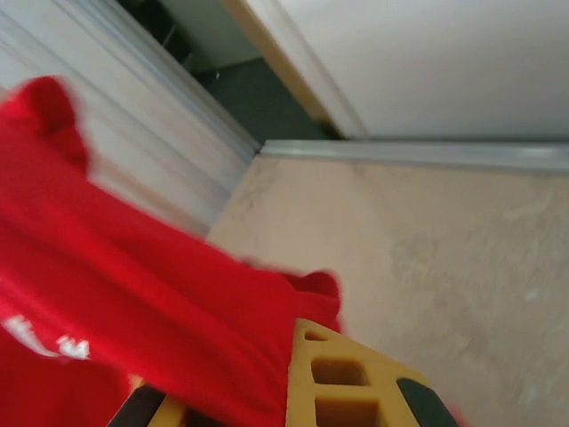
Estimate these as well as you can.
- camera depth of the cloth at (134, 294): 2.6 inches
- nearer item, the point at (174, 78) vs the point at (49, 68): The point at (49, 68)
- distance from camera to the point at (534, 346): 13.8 inches
